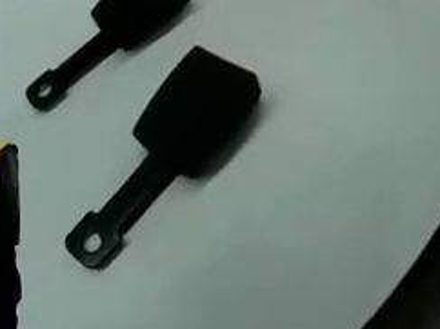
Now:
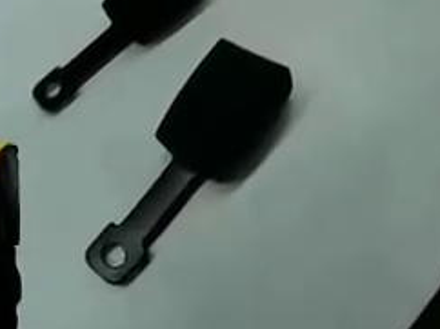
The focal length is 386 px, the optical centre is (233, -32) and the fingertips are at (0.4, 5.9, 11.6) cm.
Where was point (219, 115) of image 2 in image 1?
[188, 115]
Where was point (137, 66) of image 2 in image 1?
[122, 70]
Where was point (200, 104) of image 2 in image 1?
[174, 106]
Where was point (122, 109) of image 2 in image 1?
[105, 109]
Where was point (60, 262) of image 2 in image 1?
[42, 247]
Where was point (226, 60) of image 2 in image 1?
[198, 66]
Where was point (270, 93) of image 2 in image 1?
[239, 97]
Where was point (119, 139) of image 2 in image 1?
[100, 135]
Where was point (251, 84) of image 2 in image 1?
[221, 88]
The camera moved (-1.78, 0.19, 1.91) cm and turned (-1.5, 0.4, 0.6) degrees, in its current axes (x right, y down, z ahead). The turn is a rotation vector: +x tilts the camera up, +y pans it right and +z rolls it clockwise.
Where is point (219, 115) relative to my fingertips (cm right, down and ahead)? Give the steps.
Same point in image 1: (188, 115)
Lens distortion: small
Without the rotation = (188, 115) rotated by (1.5, -0.4, -0.6) degrees = (187, 104)
Parallax in x = 187 - 219 = -32 px
Pixels from centre = 187 - 233 = -46 px
Depth = (focal length * move right - pixels from centre * move ahead) / parallax = (386 * (-1.78) - (-46) * 1.91) / (-32) = (-687.08 - (-87.86)) / (-32) = -599.22 / (-32) = 18.7 cm
Right of the camera ≈ -0.8 cm
Down from the camera ≈ 7.5 cm
Offset = (right, down, depth) - fingertips = (-0.8, 7.5, 18.7) - (0.4, 5.9, 11.6) = (-1.2, 1.6, 7.1) cm
Would closing now pinch that exact spot? no
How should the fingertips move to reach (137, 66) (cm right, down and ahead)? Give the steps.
Same point in image 1: (122, 70)
Lens distortion: too large to triangulate
Estimated depth ≈ 25.6 cm
Right of the camera ≈ -6.7 cm
Down from the camera ≈ 6.8 cm
Offset = (right, down, depth) - fingertips = (-6.7, 6.8, 25.6) - (0.4, 5.9, 11.6) = (-7.1, 0.9, 14.0) cm
Would closing now pinch that exact spot? no
